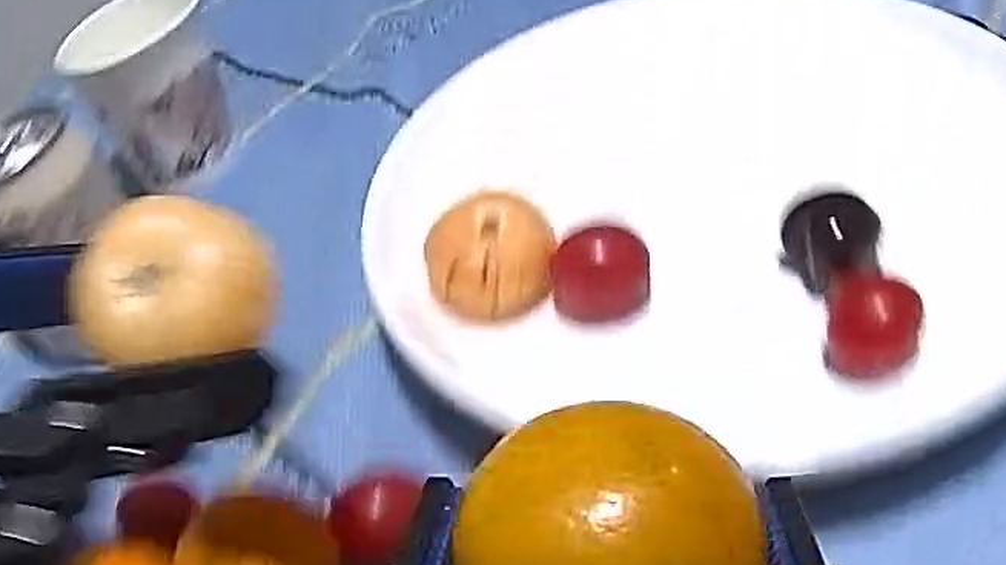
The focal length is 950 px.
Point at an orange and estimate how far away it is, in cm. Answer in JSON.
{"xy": [607, 556], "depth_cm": 9.7}
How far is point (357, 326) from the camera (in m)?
0.328
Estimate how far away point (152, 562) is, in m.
0.229
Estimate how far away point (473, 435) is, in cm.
28.6
